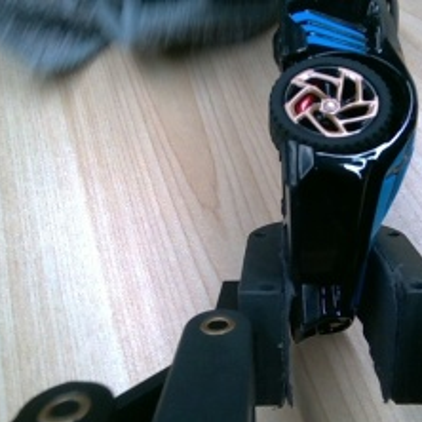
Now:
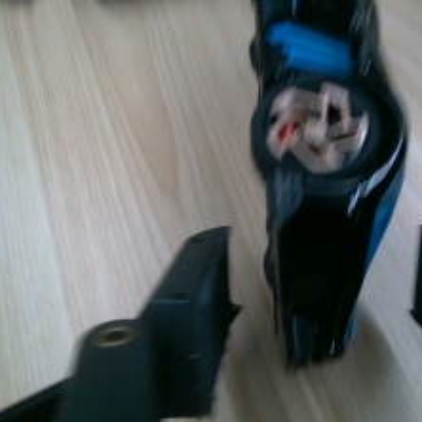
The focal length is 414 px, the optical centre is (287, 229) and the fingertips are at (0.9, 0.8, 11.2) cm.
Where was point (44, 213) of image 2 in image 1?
[91, 234]
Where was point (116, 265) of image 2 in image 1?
[161, 284]
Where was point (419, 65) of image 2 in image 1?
out of view
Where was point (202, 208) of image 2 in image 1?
[243, 225]
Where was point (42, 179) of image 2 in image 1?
[88, 199]
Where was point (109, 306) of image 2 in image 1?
[156, 327]
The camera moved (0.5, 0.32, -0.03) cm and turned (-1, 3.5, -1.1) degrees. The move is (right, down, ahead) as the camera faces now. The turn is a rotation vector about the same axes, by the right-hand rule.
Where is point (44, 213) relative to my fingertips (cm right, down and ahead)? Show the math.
Match in image 1: (91, 234)
Lens distortion: small
Without the rotation = (91, 234) rotated by (1, -3.5, 1.1) degrees = (59, 223)
Parallax in x = 59 - 44 = 15 px
Pixels from centre = 59 - 287 = -228 px
Depth = (focal length * move right - pixels from centre * move ahead) / parallax = (414 * 0.5 - (-228) * (-0.03)) / 15 = (207 - 6.84) / 15 = 200.16 / 15 = 13.3 cm
Right of the camera = (x - centre x) * depth / focal length = (44 - 287) * 13.3 / 414 = -7.8 cm
Down from the camera = (y - centre y) * depth / focal length = (213 - 229) * 13.3 / 414 = -0.5 cm
From the fingertips = (right, down, depth) - fingertips = (-7.8, -0.5, 13.3) - (0.9, 0.8, 11.2) = (-8.7, -1.3, 2.1) cm
Is that point where the fingertips would close? no
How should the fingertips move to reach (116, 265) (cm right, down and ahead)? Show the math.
Match in image 1: (161, 284)
Lens distortion: small
Without the rotation = (161, 284) rotated by (1, -3.5, 1.1) degrees = (132, 275)
Parallax in x = 132 - 116 = 16 px
Pixels from centre = 132 - 287 = -155 px
Depth = (focal length * move right - pixels from centre * move ahead) / parallax = (414 * 0.5 - (-155) * (-0.03)) / 16 = (207 - 4.65) / 16 = 202.35 / 16 = 12.6 cm
Right of the camera = (x - centre x) * depth / focal length = (116 - 287) * 12.6 / 414 = -5.2 cm
Down from the camera = (y - centre y) * depth / focal length = (265 - 229) * 12.6 / 414 = 1.1 cm
From the fingertips = (right, down, depth) - fingertips = (-5.2, 1.1, 12.6) - (0.9, 0.8, 11.2) = (-6.1, 0.3, 1.4) cm
Is that point where the fingertips would close? no
